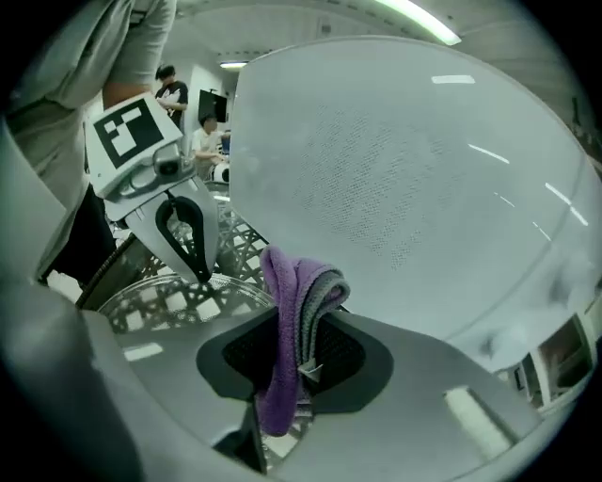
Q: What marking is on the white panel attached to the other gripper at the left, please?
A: A black-and-white square fiducial marker
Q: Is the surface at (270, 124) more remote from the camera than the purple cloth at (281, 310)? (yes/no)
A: Yes.
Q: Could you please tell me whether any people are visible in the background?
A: Yes, there are.
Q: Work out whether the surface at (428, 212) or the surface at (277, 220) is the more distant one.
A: The surface at (277, 220).
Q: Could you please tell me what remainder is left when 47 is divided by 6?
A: The remainder is 5, because 6 times 7 is 42.
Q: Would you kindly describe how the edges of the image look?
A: The corners are dark and the view is curved, as if taken through a fisheye lens.
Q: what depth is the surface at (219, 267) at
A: About 7.5 in.
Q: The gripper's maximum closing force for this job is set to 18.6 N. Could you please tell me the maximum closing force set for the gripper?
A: The maximum closing force is set to 18.6 N.
